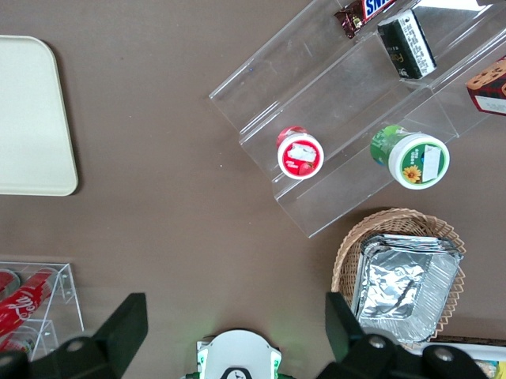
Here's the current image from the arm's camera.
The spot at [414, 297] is 0.060 meters above the table.
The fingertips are 0.398 meters off the table.
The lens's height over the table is 0.525 meters.
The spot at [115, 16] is 0.000 meters above the table.
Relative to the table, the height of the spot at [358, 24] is 0.042 meters.
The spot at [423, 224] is 0.043 meters above the table.
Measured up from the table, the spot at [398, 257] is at 0.070 meters.
